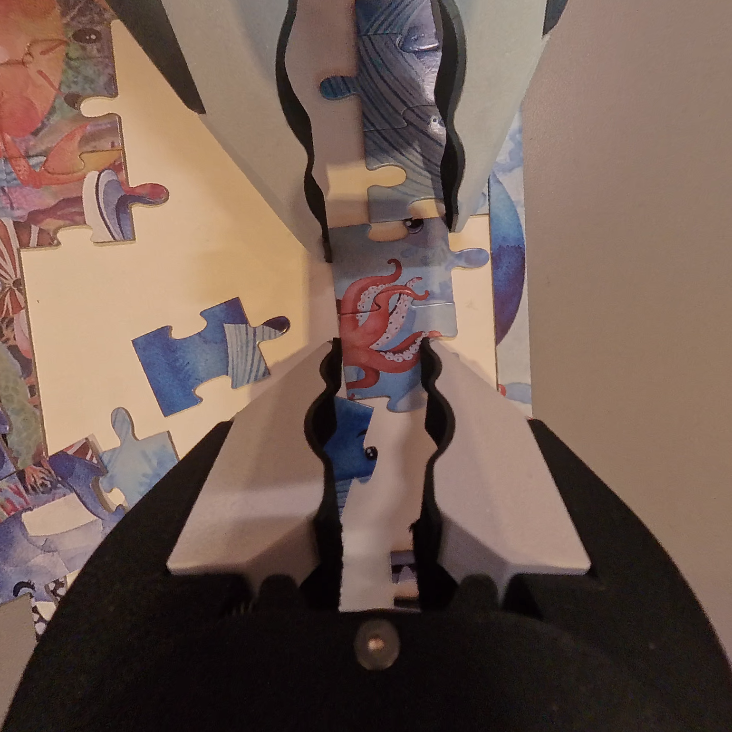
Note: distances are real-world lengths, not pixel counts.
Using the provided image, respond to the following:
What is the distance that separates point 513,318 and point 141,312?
0.15m

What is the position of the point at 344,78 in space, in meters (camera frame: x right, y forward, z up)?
(-0.007, 0.152, 0.110)

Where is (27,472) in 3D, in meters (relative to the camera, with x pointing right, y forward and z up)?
(-0.140, 0.165, -0.045)

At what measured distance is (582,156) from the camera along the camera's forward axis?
0.15 meters

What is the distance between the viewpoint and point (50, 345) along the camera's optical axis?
0.534 ft

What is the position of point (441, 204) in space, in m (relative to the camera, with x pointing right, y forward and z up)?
(0.030, 0.152, 0.063)

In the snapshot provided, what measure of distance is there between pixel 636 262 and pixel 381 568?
0.532 ft

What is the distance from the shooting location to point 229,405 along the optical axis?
0.526ft

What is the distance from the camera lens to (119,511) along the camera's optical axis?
162 millimetres

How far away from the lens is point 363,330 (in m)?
0.15

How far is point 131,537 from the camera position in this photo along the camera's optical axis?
67mm

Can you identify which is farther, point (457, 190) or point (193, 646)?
point (457, 190)

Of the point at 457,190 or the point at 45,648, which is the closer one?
the point at 45,648

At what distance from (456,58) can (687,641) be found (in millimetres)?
121

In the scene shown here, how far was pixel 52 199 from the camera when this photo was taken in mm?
160

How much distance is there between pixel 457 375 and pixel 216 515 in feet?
0.23

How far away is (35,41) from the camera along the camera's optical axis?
0.16 meters

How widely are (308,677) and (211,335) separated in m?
0.14

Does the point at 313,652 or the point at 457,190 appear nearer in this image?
the point at 313,652

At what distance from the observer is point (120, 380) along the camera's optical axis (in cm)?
16.2
